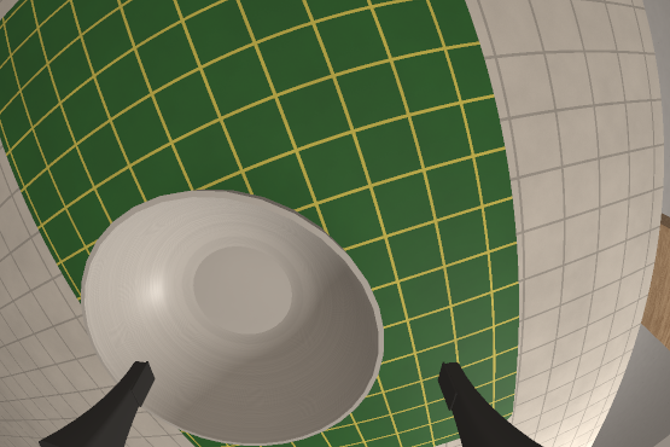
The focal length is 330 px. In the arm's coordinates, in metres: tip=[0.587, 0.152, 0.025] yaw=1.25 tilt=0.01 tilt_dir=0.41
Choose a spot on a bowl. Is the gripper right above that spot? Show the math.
Bowl: at (233, 317)
Going straight down, the gripper lands at: (302, 244)
Gap right in the picture ≈ -0.056 m
Gap up in the picture ≈ -0.064 m
Picture right, in the arm's axes = (cos(yaw), sin(yaw)) = (cos(1.25), sin(1.25)) = (0.315, 0.949)
Picture up, in the arm's axes = (-sin(yaw), cos(yaw)) = (-0.949, 0.315)
Move = gap right × picture right + gap up × picture up = -0.056 × (0.315, 0.949) + (-0.064) × (-0.949, 0.315) = (0.043, -0.073) m
New position = tip + move = (0.587, 0.152) + (0.043, -0.073) = (0.630, 0.079) m
Length of the move = √(0.043² + (-0.073)²) = 0.085 m
Lined up (within 0.02 m)? 0.085 ≥ 0.02, so no
